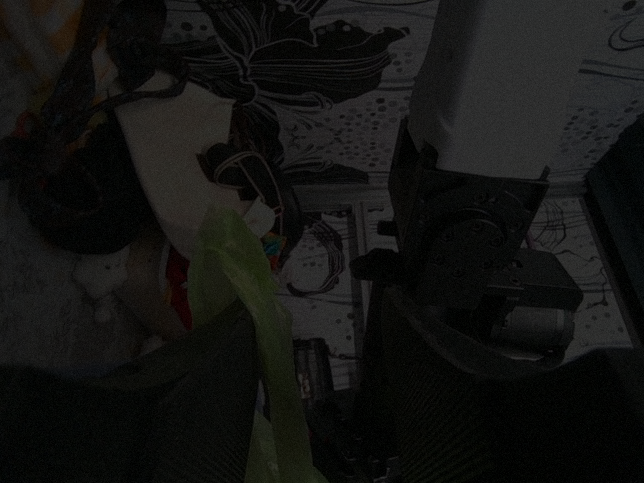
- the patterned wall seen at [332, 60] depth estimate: 0.629 meters
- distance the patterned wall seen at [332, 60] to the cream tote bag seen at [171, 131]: 0.278 meters
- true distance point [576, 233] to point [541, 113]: 0.894 meters
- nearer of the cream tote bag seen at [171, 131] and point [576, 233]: the cream tote bag seen at [171, 131]
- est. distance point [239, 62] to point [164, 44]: 0.116 meters
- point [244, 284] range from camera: 0.133 meters
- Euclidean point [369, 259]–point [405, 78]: 0.521 meters
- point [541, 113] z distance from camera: 0.154 meters
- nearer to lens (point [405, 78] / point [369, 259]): point [369, 259]
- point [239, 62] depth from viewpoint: 0.632 meters
